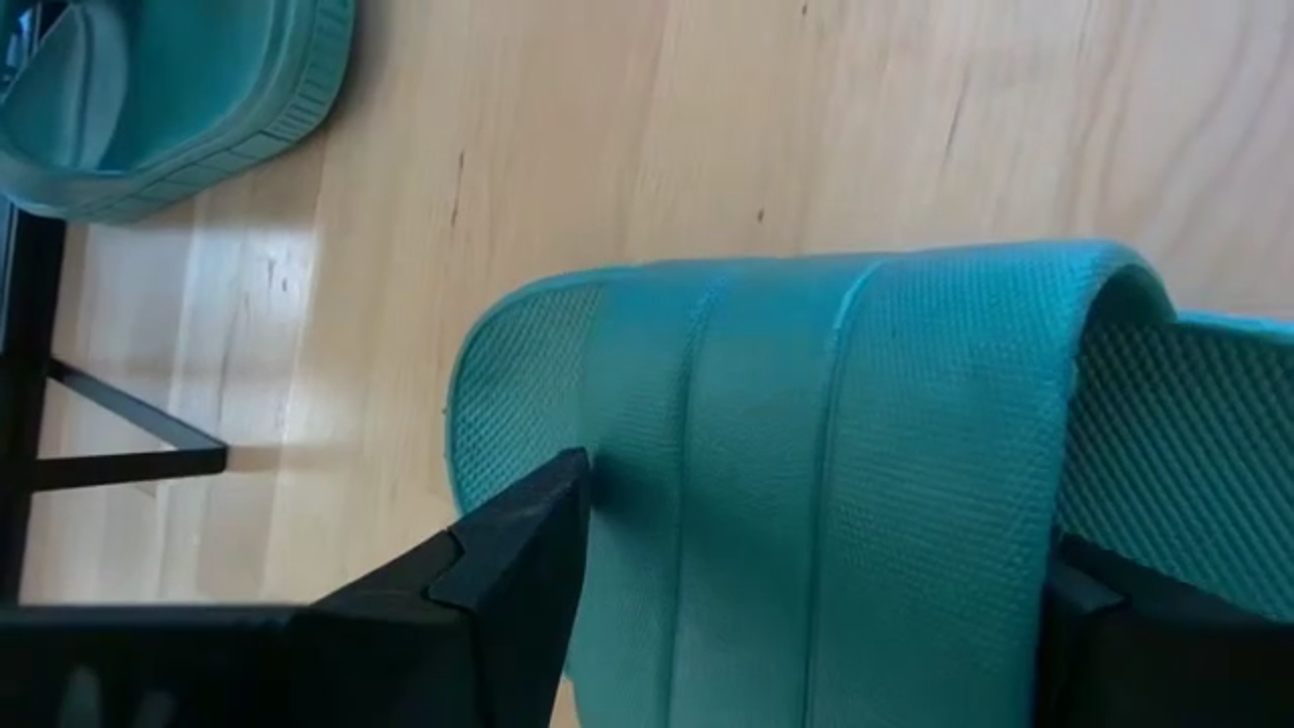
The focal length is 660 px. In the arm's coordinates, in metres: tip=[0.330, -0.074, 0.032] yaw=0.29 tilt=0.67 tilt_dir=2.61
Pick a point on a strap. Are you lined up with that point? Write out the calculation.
Strap: at (829, 445)
Spot straight below the gripper: (713, 484)
Offset right in the image ≈ 0.025 m
Offset up in the image ≈ 0.005 m
Image right, in the arm's axes = (cos(yaw), sin(yaw)) = (cos(0.29), sin(0.29)) = (0.958, 0.286)
Image up, in the arm's axes = (-sin(yaw), cos(yaw)) = (-0.286, 0.958)
Move = offset right × image right + offset up × image up = 0.025 × (0.958, 0.286) + 0.005 × (-0.286, 0.958) = (0.023, 0.012) m
New position = tip + move = (0.330, -0.074) + (0.023, 0.012) = (0.353, -0.062) m
Distance to move = √(0.023² + 0.012²) = 0.026 m
Lined up (within 0.02 m)? 0.026 ≥ 0.02, so no
